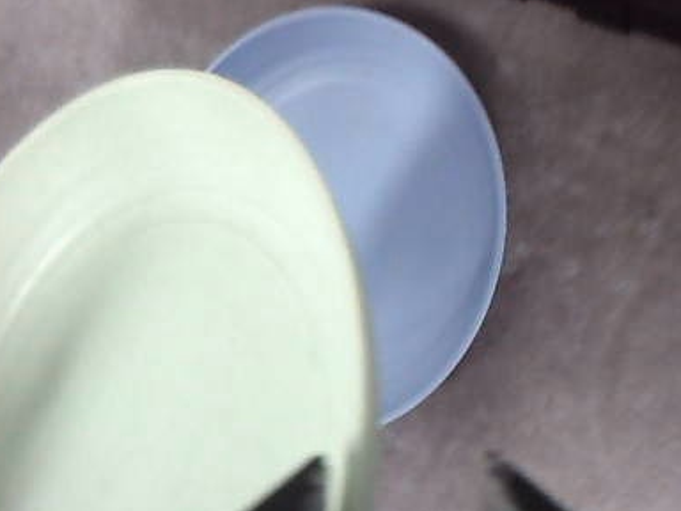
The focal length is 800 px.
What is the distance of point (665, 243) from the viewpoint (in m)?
0.322

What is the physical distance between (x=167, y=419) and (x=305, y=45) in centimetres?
26.1

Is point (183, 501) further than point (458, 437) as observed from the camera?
No

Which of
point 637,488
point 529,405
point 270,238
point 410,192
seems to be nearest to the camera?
point 270,238

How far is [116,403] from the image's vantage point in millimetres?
195

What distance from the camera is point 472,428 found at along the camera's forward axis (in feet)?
1.186

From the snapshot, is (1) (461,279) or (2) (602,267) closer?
(2) (602,267)

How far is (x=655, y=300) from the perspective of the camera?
0.323 meters

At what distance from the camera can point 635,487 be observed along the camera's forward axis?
12.66 inches

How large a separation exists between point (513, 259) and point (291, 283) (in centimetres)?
21.7

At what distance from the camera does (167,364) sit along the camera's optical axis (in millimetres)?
187

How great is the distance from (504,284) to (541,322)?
24mm

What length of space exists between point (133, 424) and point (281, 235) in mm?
64

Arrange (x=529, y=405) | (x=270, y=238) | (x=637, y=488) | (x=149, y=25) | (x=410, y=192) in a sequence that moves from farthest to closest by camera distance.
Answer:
1. (x=149, y=25)
2. (x=410, y=192)
3. (x=529, y=405)
4. (x=637, y=488)
5. (x=270, y=238)

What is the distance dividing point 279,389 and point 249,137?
1.95 inches

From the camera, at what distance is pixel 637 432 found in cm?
32.3

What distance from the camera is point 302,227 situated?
0.149 metres

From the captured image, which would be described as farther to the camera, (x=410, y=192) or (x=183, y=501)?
(x=410, y=192)

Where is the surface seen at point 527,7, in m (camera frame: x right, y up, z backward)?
(0.084, 0.110, -0.361)

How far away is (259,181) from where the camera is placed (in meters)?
0.161

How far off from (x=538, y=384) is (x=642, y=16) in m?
0.159

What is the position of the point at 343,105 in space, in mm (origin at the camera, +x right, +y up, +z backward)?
(2, 74, -405)

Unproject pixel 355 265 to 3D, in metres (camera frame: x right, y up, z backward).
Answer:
(0.002, -0.002, -0.132)
